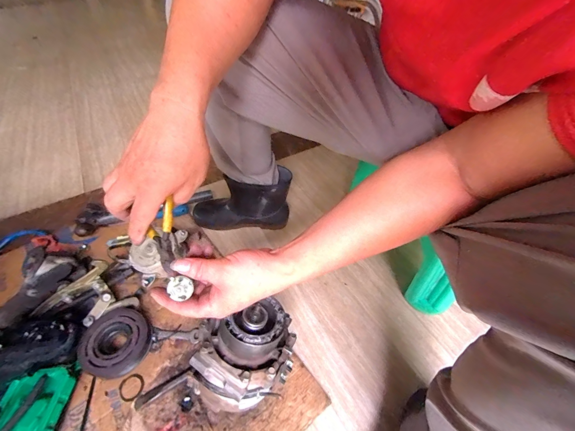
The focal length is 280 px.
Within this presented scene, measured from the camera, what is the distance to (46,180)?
86.7 cm

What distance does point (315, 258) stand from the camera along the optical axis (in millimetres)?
300

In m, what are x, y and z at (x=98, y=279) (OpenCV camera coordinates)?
(-0.364, 0.124, 0.531)

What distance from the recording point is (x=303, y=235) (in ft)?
1.052

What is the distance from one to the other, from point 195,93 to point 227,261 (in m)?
0.172

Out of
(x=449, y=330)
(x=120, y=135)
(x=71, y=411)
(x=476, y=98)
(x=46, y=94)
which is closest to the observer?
(x=476, y=98)

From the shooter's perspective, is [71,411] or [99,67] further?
[99,67]

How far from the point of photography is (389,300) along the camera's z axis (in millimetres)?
585

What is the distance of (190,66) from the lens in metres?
0.268

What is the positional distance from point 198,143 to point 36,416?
0.498m

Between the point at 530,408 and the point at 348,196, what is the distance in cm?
22.2

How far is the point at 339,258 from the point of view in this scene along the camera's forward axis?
29.9cm

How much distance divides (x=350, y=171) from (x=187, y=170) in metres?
0.631

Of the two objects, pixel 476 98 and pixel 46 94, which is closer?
pixel 476 98

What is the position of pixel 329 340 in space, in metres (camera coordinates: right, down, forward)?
(0.081, 0.242, 0.533)

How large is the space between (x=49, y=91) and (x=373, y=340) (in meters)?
1.743

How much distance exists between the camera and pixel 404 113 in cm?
35.6

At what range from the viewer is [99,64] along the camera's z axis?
5.211ft

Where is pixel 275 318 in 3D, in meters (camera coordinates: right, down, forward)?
(-0.016, 0.141, 0.380)

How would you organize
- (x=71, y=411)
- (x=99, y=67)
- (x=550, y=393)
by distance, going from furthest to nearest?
(x=99, y=67) → (x=71, y=411) → (x=550, y=393)

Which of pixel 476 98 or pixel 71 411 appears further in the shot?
pixel 71 411

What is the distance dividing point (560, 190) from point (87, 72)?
197.4 centimetres

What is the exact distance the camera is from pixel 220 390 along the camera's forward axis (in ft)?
1.189
